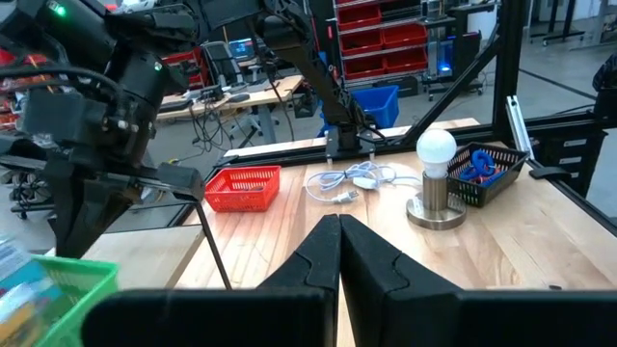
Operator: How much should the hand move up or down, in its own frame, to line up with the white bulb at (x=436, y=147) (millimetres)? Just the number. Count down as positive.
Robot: 66
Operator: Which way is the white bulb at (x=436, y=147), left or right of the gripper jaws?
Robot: right
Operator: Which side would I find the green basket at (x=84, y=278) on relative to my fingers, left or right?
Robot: left
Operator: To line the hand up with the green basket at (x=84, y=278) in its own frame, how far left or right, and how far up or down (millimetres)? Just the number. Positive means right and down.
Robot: (-193, 106)
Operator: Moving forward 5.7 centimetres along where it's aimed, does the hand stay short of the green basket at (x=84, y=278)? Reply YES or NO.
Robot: YES.
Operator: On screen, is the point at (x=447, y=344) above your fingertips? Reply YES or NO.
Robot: NO.
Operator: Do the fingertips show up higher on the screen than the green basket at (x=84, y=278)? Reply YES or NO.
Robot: YES.
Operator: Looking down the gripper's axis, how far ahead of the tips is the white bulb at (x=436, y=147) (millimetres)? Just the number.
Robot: 366
